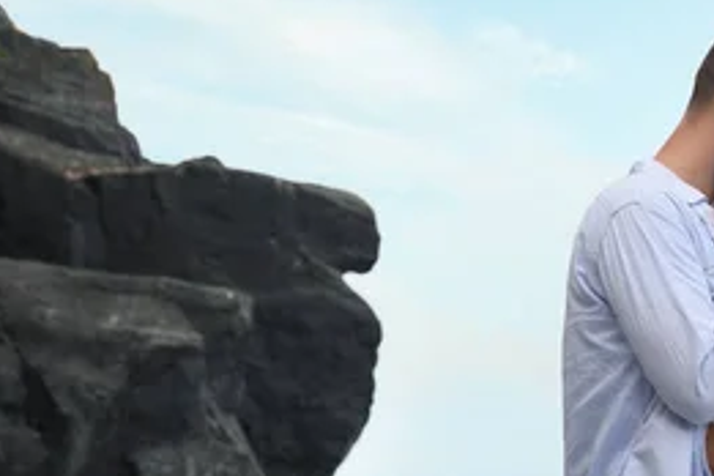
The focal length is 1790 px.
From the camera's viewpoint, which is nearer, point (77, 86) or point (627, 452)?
point (627, 452)

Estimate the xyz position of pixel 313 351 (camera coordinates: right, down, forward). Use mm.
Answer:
(-395, 1025, 16172)

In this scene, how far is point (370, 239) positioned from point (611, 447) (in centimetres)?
1261

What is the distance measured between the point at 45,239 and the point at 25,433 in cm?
301

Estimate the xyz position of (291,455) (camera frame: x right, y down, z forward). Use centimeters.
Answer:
(-60, 199, 1634)

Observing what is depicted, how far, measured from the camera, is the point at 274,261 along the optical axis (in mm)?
15692

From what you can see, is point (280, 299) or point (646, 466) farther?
point (280, 299)

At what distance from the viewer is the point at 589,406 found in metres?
4.02

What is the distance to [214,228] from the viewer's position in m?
15.0

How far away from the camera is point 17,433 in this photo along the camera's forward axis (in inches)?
443

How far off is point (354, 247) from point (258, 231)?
131 centimetres

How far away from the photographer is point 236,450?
1256 centimetres

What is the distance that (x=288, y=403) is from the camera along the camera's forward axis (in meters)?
16.2

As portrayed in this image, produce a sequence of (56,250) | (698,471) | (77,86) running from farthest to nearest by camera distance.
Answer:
(77,86), (56,250), (698,471)

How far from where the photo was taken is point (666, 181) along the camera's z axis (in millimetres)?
4120

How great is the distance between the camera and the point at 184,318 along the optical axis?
1262cm

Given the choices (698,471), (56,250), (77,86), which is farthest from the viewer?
(77,86)

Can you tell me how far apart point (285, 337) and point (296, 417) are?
76 cm

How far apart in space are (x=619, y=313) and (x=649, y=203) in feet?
0.88

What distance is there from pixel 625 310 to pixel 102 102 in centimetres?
1378

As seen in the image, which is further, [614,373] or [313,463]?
[313,463]

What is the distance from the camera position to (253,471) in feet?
41.2

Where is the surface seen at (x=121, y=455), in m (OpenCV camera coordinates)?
(-1.57, 1.45, 11.95)
